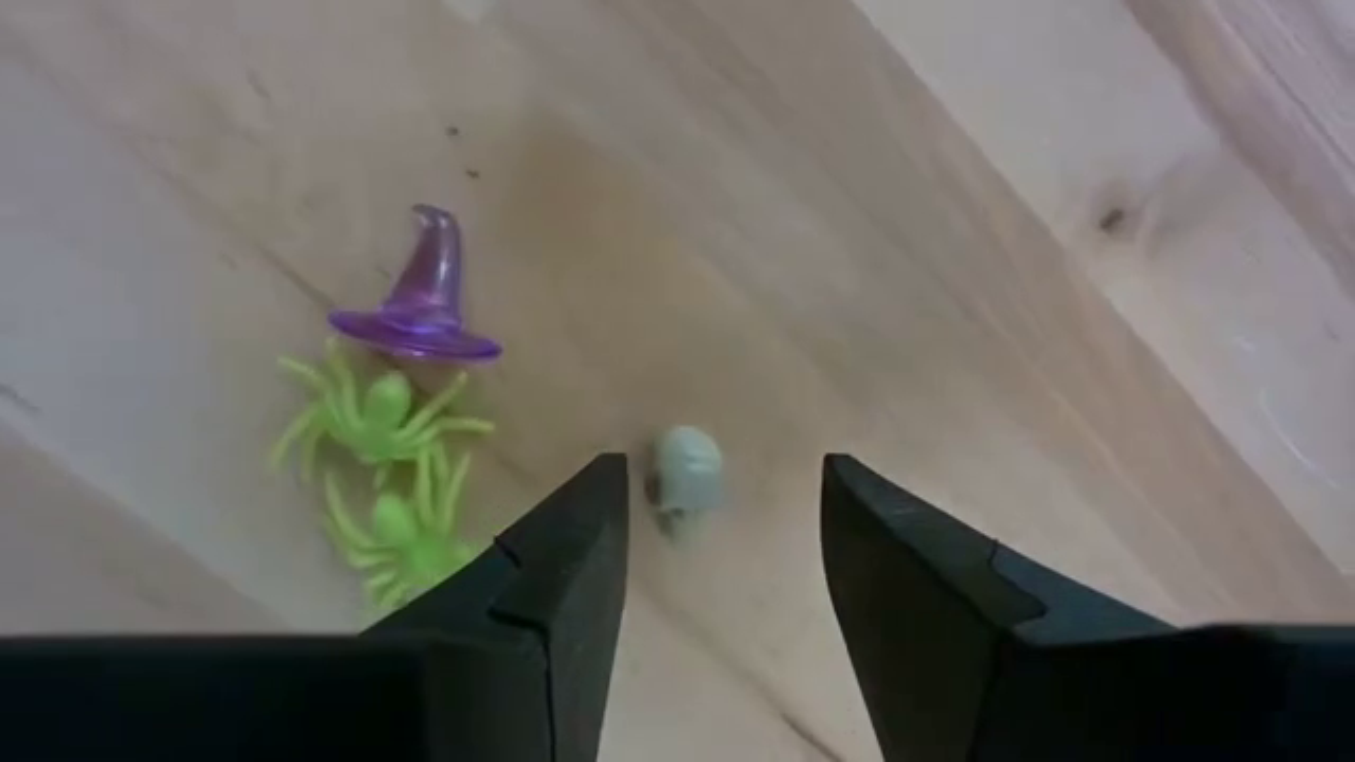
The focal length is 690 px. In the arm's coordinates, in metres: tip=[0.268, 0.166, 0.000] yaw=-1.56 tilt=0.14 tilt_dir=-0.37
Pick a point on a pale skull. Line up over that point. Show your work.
Pale skull: at (687, 475)
Where the gripper would land: (735, 476)
Error right in the picture: about -0.008 m
Error up in the picture: about 0.000 m
Picture right, in the arm's axes = (cos(yaw), sin(yaw)) = (cos(-1.56), sin(-1.56)) = (0.011, -1.000)
Picture up, in the arm's axes = (-sin(yaw), cos(yaw)) = (1.000, 0.011)
Move = error right * picture right + error up * picture up = -0.008 * (0.011, -1.000) + 0.000 * (1.000, 0.011) = (0.000, 0.008) m
New position = tip + move = (0.268, 0.166) + (0.000, 0.008) = (0.268, 0.174) m
Length of the move = sqrt(0.000^2 + 0.008^2) = 0.008 m
Lined up before the move (within 0.02 m)? 0.008 < 0.02, so yes
